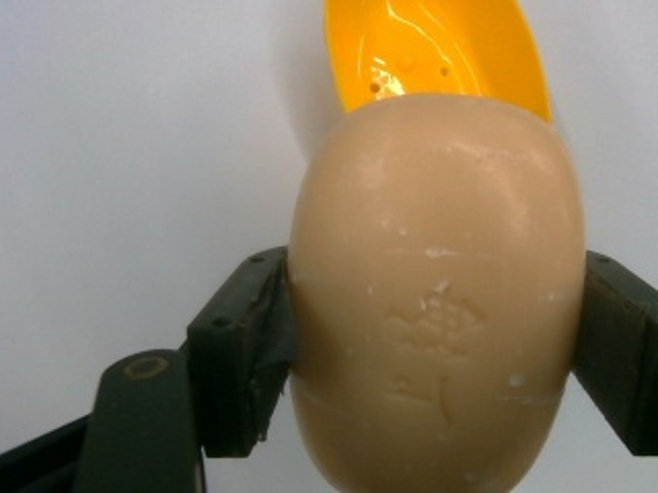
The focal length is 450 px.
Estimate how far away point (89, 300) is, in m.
0.188
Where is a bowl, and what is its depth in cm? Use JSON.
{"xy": [432, 52], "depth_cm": 18.2}
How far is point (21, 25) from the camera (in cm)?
19.2
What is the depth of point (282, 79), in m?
0.204
